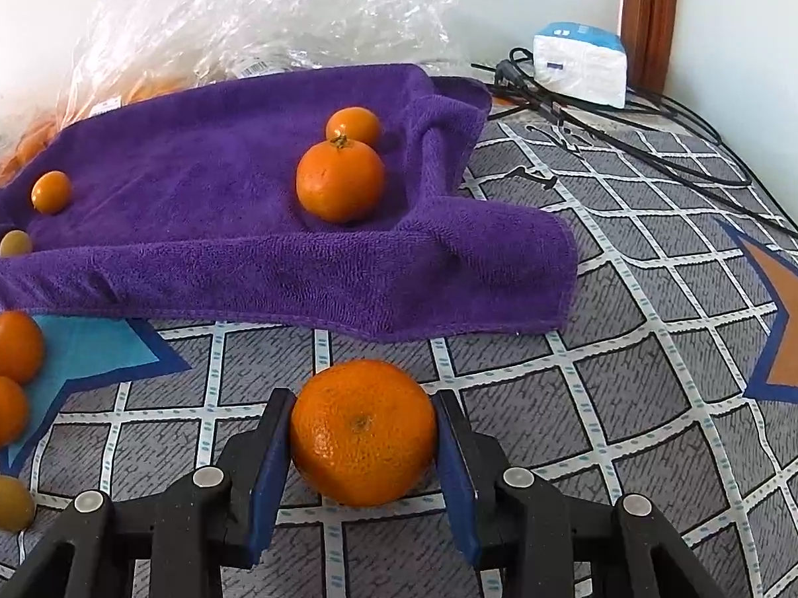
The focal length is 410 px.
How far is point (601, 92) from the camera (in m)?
0.284
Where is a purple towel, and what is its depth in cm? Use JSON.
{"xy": [184, 217], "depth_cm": 21.0}
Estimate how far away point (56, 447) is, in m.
0.124
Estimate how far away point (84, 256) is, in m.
0.146
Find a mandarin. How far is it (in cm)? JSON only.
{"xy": [363, 420], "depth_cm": 9.6}
